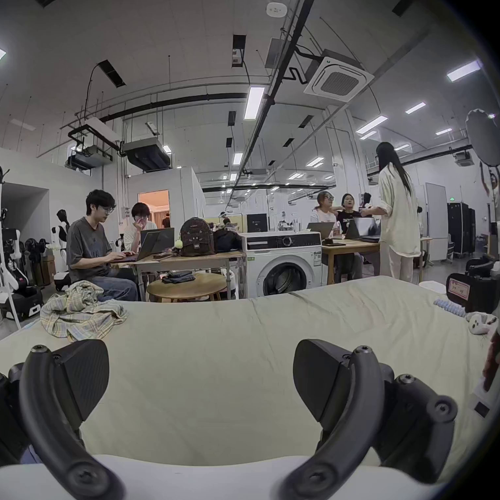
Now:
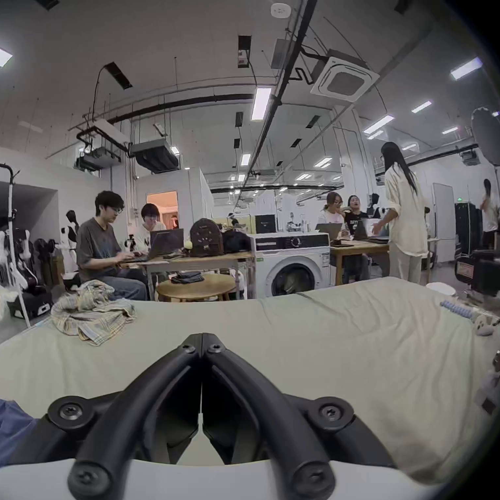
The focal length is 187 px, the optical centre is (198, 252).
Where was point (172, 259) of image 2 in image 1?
[162, 258]
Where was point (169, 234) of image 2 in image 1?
[159, 233]
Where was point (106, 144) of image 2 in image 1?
[98, 143]
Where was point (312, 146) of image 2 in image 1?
[304, 146]
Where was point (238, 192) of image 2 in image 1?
[229, 191]
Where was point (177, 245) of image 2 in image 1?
[168, 245]
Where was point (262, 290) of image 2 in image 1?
[253, 289]
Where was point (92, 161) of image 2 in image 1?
[84, 160]
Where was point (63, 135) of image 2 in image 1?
[55, 133]
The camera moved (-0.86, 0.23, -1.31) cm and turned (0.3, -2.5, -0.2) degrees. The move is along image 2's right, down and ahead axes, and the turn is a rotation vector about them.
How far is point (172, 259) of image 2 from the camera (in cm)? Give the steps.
In image 1: (162, 258)
Lens distortion: small
Corrected for the turn = (162, 258) rotated by (-0.3, 2.5, 0.2) degrees = (170, 259)
Parallax in x = 170 − 172 = -2 px, too small to triangulate
Depth ≈ 131.7 cm
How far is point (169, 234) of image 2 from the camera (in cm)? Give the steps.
In image 1: (159, 233)
Lens distortion: small
Corrected for the turn = (159, 233) rotated by (-0.3, 2.5, 0.2) degrees = (168, 234)
Parallax in x = 168 − 169 = -1 px, too small to triangulate
Depth ≈ 153.7 cm
